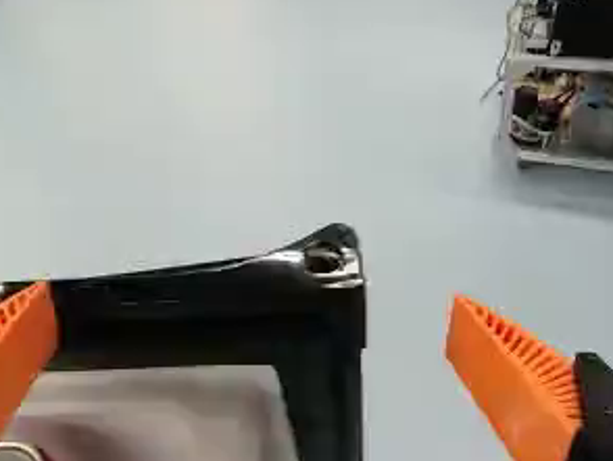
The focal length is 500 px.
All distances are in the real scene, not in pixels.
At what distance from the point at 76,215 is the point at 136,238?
0.268 metres

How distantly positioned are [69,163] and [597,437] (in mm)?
1909

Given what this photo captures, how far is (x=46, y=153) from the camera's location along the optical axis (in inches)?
71.96

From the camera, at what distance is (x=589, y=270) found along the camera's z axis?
1.219m

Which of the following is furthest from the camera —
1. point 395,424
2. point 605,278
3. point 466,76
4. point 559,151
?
point 466,76

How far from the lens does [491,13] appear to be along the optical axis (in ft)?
7.599

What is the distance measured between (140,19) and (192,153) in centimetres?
157.6

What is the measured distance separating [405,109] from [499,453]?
3.904ft

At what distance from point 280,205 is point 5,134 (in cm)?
133.4

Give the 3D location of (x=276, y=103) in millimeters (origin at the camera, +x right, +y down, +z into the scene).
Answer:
(-121, -499, 1925)

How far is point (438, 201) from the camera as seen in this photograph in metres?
1.433

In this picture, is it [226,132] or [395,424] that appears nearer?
[395,424]

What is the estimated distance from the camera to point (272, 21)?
8.377 feet

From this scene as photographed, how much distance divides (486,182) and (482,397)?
1.393 meters

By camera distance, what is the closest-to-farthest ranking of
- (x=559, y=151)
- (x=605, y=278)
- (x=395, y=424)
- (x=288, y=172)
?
(x=395, y=424) < (x=605, y=278) < (x=559, y=151) < (x=288, y=172)

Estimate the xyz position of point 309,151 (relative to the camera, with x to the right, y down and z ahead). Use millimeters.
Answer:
(7, -267, 1677)

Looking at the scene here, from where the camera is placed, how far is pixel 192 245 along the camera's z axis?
138.0 centimetres

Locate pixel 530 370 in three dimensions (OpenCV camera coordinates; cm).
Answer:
(6.1, 3.8, 14.7)

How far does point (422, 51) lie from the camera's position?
6.940 feet

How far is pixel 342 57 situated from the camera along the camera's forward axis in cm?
215.4

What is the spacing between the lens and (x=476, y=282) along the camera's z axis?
47.93 inches

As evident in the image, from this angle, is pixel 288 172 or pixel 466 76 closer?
pixel 288 172
